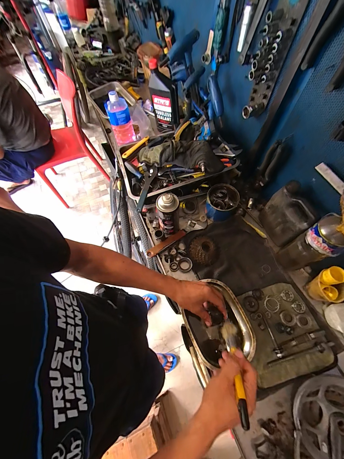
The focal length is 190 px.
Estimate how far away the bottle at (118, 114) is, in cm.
71.4
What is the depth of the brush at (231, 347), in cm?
35.3
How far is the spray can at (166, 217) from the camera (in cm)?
56.5
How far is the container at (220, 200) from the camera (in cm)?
63.2
